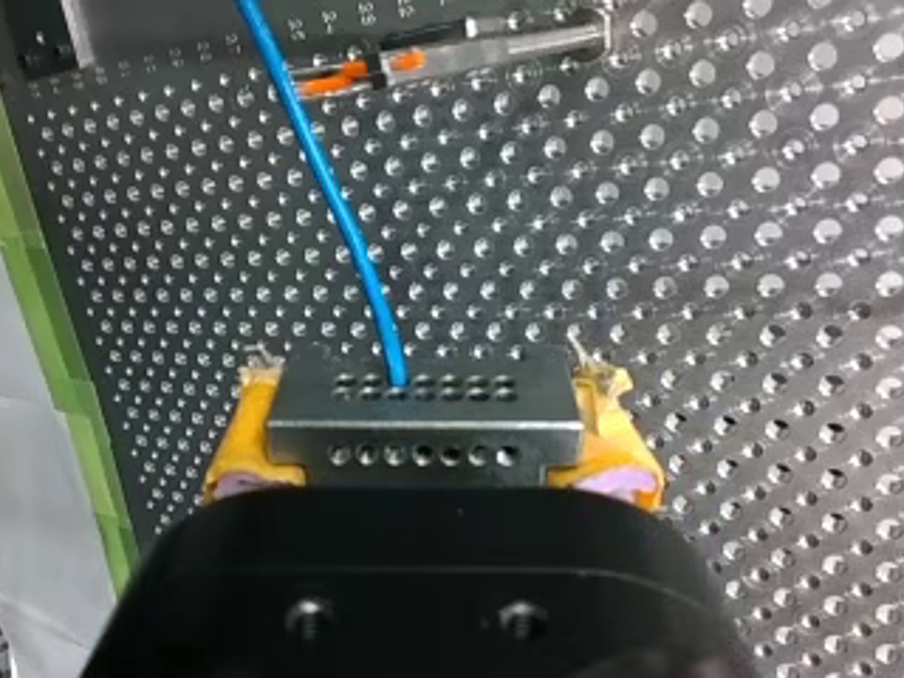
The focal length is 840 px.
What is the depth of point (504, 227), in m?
0.375
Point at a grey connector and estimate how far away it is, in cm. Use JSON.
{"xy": [419, 411], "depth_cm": 11.5}
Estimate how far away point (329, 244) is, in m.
0.428
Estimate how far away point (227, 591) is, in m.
0.076
